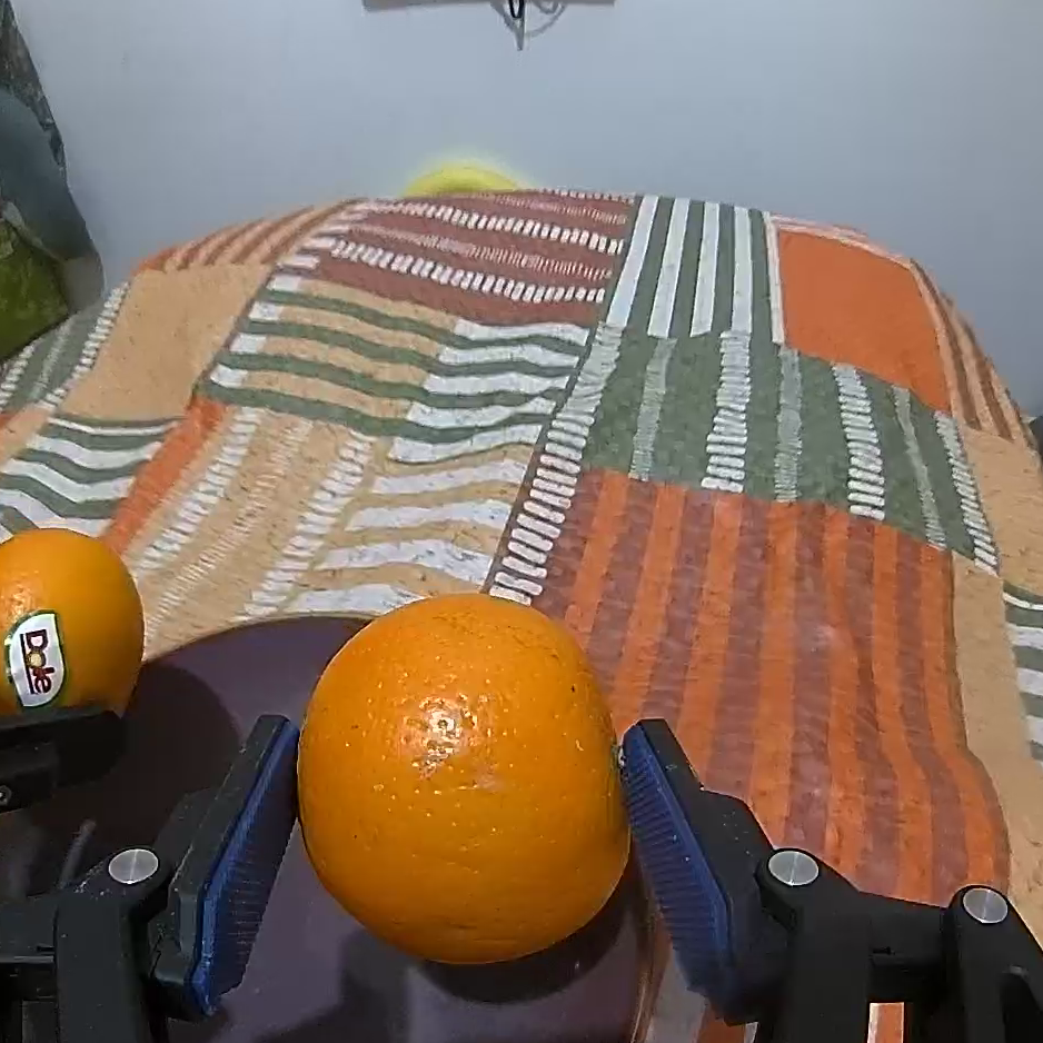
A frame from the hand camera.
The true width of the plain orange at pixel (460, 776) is 2.0 inches.
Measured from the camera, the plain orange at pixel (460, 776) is 3.8 inches away.
